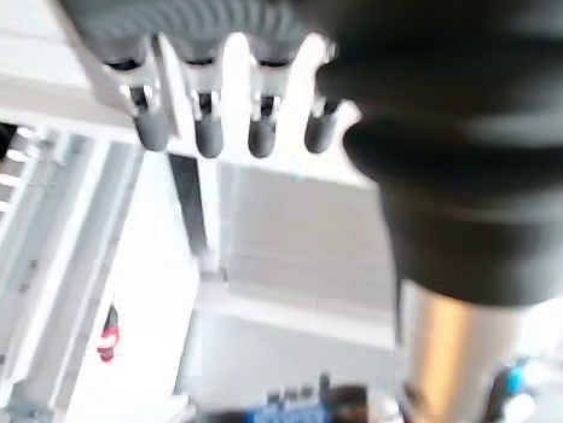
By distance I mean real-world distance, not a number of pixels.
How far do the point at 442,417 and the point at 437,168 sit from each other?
2.89 inches

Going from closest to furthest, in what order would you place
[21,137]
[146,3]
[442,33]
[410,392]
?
[442,33]
[146,3]
[410,392]
[21,137]

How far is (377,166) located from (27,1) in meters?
0.222

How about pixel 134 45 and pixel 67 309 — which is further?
pixel 67 309

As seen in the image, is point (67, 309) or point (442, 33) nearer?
point (442, 33)

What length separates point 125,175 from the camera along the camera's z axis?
1.160ft

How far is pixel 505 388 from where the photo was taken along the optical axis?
0.086 meters

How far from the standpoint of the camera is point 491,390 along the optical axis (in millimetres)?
89

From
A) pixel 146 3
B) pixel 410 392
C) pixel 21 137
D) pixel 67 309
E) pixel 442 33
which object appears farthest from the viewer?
pixel 21 137

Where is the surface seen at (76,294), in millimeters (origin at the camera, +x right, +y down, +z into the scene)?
(-169, 67, 293)

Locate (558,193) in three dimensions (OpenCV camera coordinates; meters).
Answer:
(0.038, -0.002, 0.057)

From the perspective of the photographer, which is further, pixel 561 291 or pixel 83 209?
pixel 83 209

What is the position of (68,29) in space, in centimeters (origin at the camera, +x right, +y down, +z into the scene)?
(-11.7, -9.8, 21.3)

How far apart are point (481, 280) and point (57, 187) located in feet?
1.192

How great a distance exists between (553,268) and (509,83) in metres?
0.035

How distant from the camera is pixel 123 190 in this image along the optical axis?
1.136 feet

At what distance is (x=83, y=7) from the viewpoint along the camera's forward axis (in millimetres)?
75

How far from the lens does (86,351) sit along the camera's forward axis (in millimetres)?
266

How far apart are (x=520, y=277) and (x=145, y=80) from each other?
0.116 meters

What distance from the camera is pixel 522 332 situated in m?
0.079

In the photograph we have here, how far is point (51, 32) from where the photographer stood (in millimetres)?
216

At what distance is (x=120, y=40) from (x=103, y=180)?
0.957ft

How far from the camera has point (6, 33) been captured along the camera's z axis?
22.1 cm
